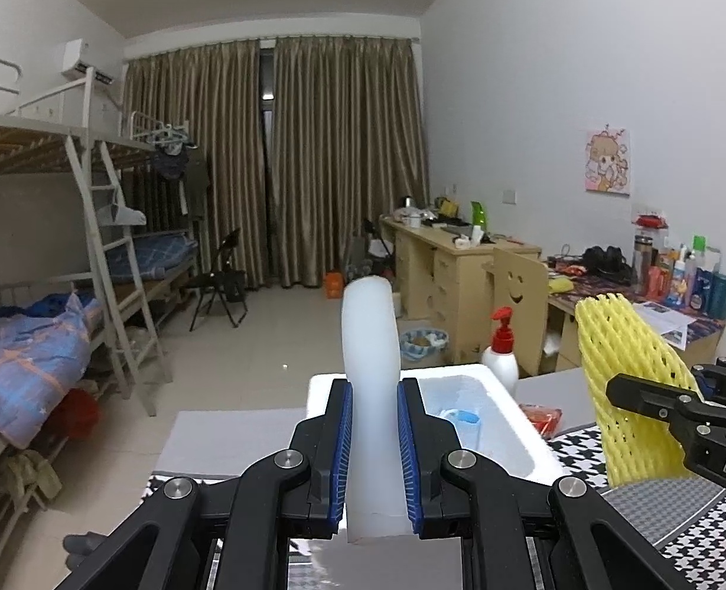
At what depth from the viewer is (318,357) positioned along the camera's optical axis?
91.43 inches

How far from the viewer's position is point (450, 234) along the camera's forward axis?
2.367m

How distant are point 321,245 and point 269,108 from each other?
161.7cm

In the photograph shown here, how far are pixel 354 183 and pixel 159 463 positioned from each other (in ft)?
11.721

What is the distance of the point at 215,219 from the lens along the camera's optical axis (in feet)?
11.567

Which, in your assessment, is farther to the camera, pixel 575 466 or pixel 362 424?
pixel 575 466

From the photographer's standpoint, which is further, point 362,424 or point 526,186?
point 526,186

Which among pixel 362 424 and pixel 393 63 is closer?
pixel 362 424

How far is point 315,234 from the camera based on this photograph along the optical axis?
371.6 cm

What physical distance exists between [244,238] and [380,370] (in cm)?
377.0

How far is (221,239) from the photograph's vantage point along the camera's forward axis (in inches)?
141.35

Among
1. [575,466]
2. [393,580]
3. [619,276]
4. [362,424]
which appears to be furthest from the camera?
[619,276]

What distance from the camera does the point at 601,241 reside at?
1456 millimetres

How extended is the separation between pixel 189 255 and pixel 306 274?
124.7 centimetres

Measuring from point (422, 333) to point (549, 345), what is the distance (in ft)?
2.976

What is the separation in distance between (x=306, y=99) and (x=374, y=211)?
4.621 ft

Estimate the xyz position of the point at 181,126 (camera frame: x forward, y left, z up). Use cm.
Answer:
(317.3, 191.5, 176.0)

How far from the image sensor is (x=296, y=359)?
7.576 feet

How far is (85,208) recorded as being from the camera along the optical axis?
1.287 metres

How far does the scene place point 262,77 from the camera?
10.865ft

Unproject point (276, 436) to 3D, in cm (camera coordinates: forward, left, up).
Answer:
(48.5, 12.5, -20.2)

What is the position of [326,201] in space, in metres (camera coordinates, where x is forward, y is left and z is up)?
(3.702, 0.384, 0.971)

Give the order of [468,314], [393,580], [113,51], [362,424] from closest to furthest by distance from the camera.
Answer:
[362,424], [393,580], [468,314], [113,51]
